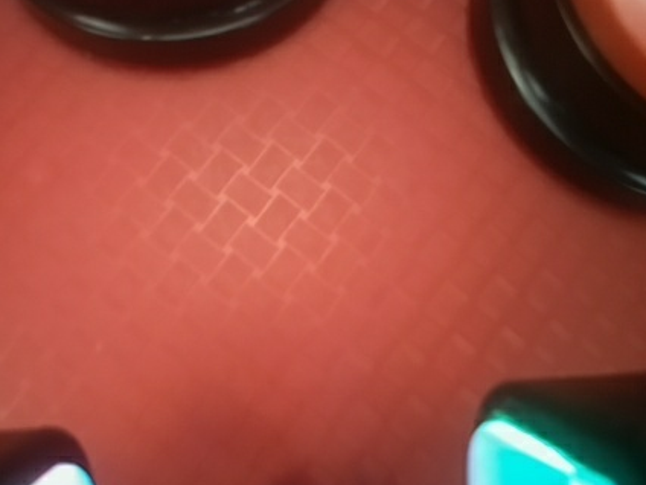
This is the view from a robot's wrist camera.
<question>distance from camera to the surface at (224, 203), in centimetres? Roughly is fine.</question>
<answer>about 11 cm</answer>
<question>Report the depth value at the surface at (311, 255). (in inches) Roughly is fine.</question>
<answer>about 5 in</answer>
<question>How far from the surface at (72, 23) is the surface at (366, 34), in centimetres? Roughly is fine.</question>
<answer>about 7 cm</answer>
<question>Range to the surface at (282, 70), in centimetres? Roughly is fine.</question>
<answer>about 12 cm</answer>
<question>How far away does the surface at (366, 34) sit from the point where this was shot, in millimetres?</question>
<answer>about 128 mm</answer>
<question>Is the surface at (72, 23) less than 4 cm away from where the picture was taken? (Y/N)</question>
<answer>N</answer>
